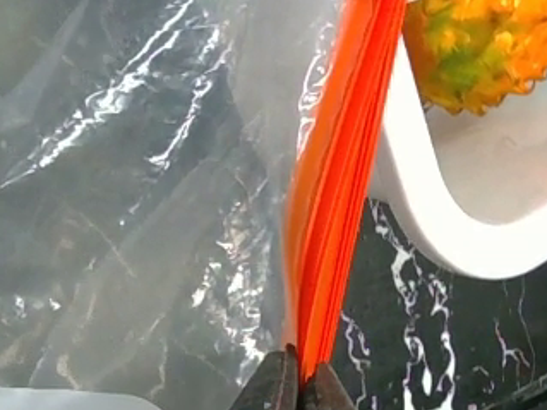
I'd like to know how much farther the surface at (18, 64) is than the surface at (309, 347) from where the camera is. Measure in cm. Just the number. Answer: 15.4
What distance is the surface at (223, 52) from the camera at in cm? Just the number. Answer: 32.2
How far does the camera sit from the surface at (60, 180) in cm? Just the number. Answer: 30.0
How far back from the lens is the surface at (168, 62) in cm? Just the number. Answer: 31.6
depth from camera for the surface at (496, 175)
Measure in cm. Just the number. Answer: 27.2
